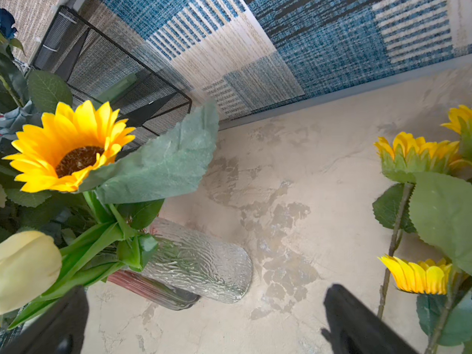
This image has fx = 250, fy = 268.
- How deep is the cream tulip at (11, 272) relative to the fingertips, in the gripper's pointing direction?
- 29mm.
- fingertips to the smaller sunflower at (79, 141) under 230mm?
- Yes.
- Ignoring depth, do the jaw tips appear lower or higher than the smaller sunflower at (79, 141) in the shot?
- Lower.
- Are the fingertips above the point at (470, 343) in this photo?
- Yes.
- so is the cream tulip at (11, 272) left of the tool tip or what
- Yes.
